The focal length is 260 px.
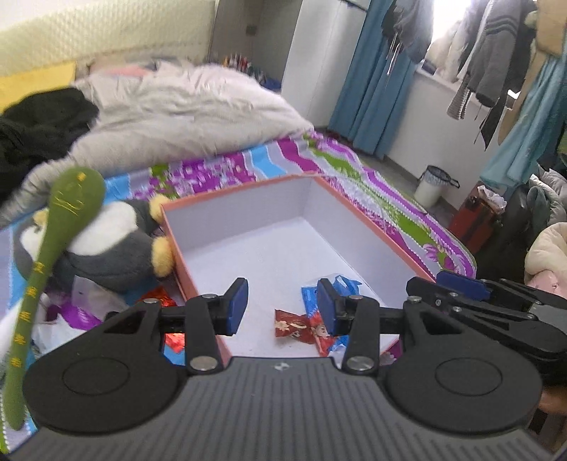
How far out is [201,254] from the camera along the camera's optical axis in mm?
462

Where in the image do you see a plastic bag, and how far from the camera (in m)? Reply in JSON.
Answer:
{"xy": [71, 312], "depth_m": 0.302}

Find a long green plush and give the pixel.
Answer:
[34, 278]

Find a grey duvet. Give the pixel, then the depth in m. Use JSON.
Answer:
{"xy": [184, 106], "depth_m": 0.801}

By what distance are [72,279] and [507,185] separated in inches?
58.03

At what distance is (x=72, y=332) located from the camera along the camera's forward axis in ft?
0.888

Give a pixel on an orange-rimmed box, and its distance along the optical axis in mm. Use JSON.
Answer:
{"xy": [358, 212], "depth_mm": 453}

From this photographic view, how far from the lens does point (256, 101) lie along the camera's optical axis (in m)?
0.991

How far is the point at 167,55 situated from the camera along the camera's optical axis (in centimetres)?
142.4

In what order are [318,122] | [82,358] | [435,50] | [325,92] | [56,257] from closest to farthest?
[82,358]
[56,257]
[435,50]
[325,92]
[318,122]

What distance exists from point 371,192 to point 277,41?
1.567 metres

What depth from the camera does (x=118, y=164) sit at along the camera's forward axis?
1.661 feet

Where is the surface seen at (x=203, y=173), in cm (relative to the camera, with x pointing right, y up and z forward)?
(-19.2, 12.1, 61.6)

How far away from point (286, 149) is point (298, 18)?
132.8 centimetres

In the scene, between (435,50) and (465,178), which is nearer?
(435,50)

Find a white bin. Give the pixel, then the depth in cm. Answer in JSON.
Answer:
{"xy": [430, 186], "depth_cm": 183.5}

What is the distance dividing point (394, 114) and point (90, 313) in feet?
7.715

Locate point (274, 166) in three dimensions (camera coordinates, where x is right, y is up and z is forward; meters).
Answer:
(-0.024, 0.156, 0.722)

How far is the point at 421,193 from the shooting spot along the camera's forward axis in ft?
6.287

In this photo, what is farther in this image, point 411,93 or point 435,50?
point 411,93

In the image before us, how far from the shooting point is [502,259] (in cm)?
113.1

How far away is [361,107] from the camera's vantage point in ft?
7.047
